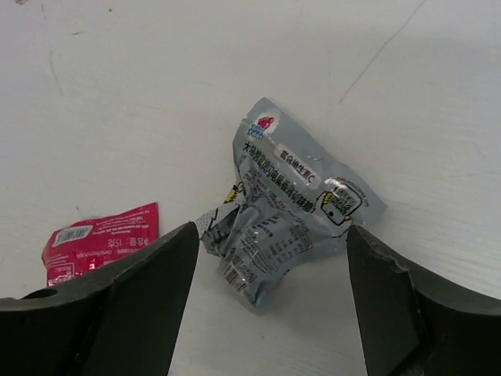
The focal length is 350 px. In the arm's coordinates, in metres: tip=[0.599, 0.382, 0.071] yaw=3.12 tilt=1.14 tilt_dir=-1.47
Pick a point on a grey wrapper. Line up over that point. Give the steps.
Grey wrapper: at (286, 200)
Spot straight below the gripper: (286, 240)
Offset right in the picture ≈ -0.001 m
Offset up in the picture ≈ 0.022 m
Picture right, in the arm's axes = (cos(yaw), sin(yaw)) = (cos(3.12), sin(3.12)) = (-1.000, 0.022)
Picture up, in the arm's axes = (-sin(yaw), cos(yaw)) = (-0.022, -1.000)
Move = offset right × picture right + offset up × picture up = -0.001 × (-1.000, 0.022) + 0.022 × (-0.022, -1.000) = (0.001, -0.022) m
Target = tip + move = (0.599, 0.382) + (0.001, -0.022) = (0.600, 0.360) m
Length of the move = √(0.001² + (-0.022)²) = 0.022 m
Lined up before moving (within 0.02 m)? 0.022 ≥ 0.02, so no
